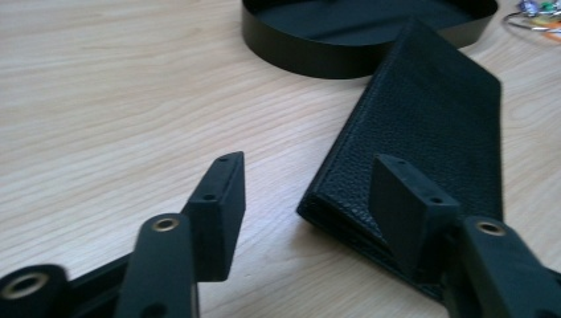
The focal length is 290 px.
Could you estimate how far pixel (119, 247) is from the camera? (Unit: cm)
13.2
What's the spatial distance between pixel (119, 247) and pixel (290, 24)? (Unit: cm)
25.4
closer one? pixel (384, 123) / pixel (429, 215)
pixel (429, 215)
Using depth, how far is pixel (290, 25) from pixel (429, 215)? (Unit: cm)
26.7
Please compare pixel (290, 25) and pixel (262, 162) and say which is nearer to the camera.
pixel (262, 162)
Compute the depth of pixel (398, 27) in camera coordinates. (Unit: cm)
31.6
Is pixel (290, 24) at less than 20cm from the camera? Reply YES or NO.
NO
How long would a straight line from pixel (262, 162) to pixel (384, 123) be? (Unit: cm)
7.4
